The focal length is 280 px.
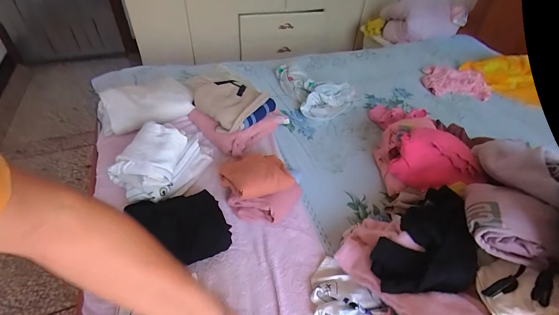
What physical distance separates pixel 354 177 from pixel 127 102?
854 millimetres

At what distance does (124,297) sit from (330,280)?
0.484 m

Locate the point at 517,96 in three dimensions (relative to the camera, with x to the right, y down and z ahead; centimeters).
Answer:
(124.2, -32.0, 146.2)

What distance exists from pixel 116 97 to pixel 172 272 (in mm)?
918

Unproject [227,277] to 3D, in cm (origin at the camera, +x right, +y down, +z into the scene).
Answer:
(-12.4, 28.7, 67.1)

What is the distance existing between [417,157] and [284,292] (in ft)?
1.766

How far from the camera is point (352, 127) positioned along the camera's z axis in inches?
45.71

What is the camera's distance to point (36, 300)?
1116 millimetres

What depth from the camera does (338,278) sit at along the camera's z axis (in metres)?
0.670

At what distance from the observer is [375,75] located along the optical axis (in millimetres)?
1629

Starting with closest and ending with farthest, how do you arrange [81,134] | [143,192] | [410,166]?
[143,192] → [410,166] → [81,134]

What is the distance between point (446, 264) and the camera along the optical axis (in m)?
0.589

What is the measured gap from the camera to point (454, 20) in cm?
211.8

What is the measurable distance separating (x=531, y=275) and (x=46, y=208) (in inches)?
31.28

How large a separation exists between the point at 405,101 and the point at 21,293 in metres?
1.883

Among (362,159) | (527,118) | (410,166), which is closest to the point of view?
(410,166)

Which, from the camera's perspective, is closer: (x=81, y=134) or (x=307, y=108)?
(x=307, y=108)

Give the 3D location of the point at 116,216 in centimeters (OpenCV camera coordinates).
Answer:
(-18.6, 6.7, 32.0)

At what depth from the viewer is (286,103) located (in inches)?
51.41

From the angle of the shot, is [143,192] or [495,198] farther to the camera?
[143,192]

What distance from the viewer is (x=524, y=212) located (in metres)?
0.582

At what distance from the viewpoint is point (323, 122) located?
1.181 meters
